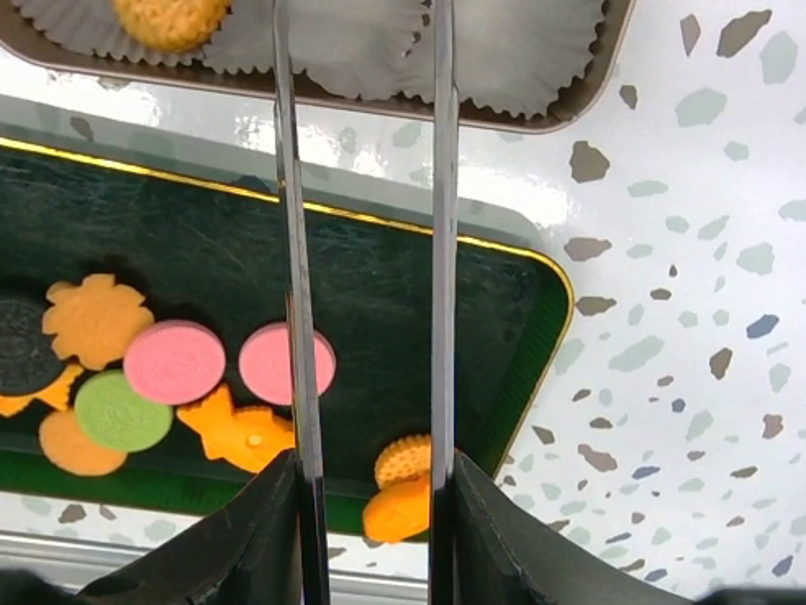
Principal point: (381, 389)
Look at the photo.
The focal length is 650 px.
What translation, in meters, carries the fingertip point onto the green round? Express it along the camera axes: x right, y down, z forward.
[-0.125, -0.004, 0.159]

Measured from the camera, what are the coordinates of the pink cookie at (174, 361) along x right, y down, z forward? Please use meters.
[-0.093, -0.012, 0.289]

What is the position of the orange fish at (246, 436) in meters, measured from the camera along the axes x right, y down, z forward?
[-0.066, 0.024, 0.317]

